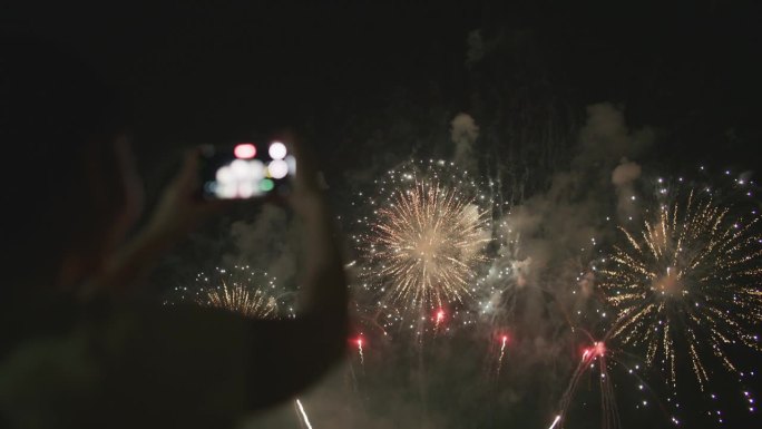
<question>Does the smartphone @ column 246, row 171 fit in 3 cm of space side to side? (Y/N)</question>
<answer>N.</answer>
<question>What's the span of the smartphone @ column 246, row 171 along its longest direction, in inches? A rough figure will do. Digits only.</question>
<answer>6</answer>
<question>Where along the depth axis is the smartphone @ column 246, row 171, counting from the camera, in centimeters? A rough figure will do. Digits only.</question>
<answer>134</answer>
